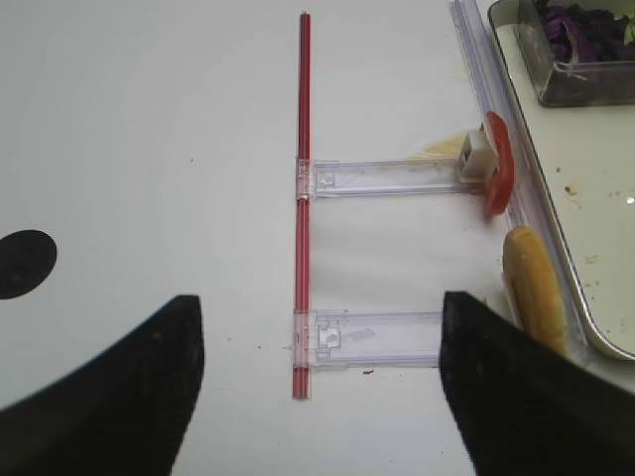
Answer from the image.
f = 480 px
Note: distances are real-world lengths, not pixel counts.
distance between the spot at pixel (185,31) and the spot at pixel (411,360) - 419 mm
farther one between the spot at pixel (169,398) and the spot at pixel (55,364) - the spot at pixel (55,364)
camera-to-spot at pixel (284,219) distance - 391 mm
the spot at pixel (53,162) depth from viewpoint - 439 mm
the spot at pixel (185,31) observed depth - 533 mm
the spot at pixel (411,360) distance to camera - 324 mm
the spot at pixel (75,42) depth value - 534 mm
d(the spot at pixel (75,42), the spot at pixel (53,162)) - 172 mm
